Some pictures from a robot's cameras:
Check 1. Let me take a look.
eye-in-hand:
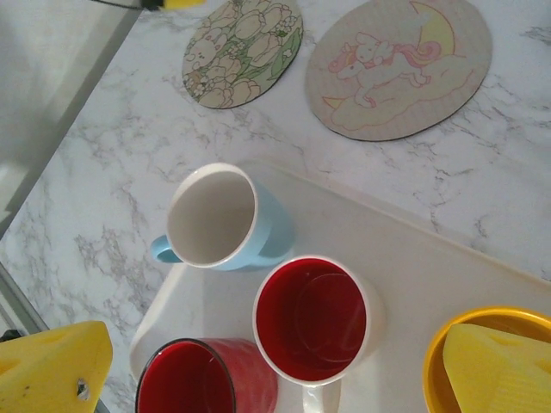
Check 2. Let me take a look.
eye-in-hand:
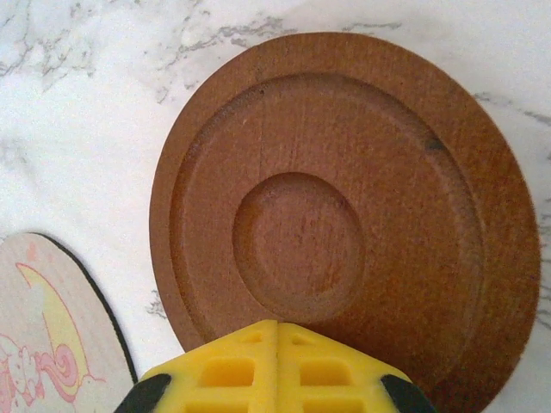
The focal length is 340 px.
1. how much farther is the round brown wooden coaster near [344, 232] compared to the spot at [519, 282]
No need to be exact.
2 cm
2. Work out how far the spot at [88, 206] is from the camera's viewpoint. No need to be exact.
16 cm
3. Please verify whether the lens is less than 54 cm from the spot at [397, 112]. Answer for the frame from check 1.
yes
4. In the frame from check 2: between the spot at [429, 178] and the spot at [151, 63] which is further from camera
the spot at [151, 63]
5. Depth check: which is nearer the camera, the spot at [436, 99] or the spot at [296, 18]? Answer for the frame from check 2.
the spot at [436, 99]
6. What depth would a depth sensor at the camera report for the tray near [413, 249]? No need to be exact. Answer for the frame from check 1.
29 cm
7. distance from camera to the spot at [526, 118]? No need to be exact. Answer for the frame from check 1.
28 cm
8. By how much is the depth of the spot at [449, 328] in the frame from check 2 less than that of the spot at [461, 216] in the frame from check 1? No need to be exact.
21 cm
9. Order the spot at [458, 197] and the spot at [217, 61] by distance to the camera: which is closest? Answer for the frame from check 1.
the spot at [458, 197]
